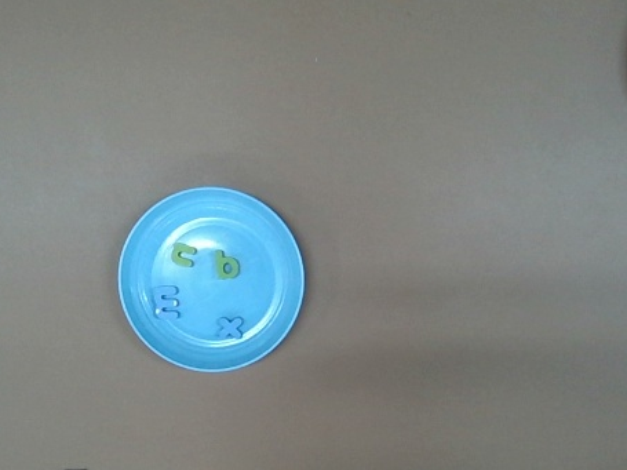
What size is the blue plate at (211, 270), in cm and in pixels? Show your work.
Actual span ≈ 19.9 cm
Edge pixels: (119, 279), (303, 279)
Span in pixels = 303 - 119 = 184 px
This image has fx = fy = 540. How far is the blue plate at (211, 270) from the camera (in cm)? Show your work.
Distance = focal length × actual span / span in pixels = 540 × 19.9 / 184 = 58.4 cm
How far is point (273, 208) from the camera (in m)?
0.592
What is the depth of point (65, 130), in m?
0.576
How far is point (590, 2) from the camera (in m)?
0.576
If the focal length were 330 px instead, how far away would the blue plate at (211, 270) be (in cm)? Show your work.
Distance = focal length × actual span / span in pixels = 330 × 19.9 / 184 = 35.7 cm
